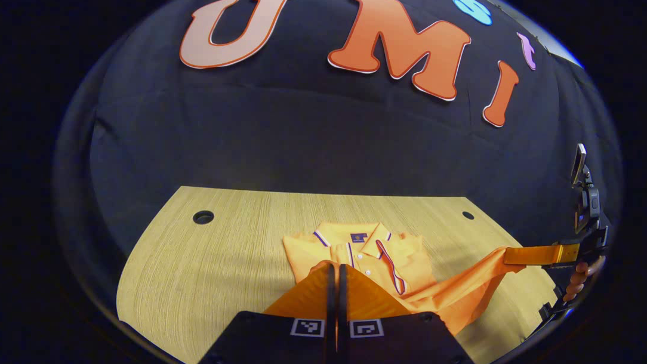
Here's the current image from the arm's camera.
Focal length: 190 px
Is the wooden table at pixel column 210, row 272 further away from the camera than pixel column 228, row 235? No
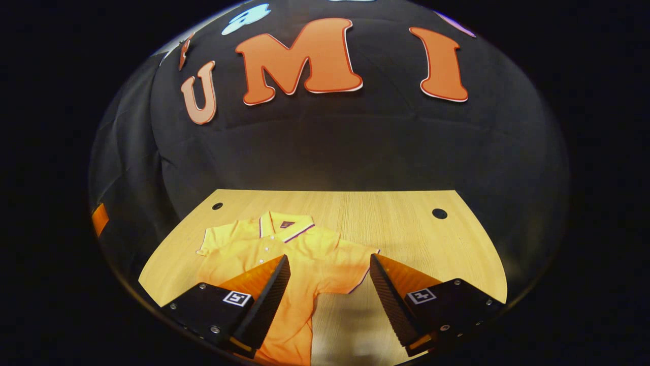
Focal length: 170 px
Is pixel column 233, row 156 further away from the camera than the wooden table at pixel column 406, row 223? Yes
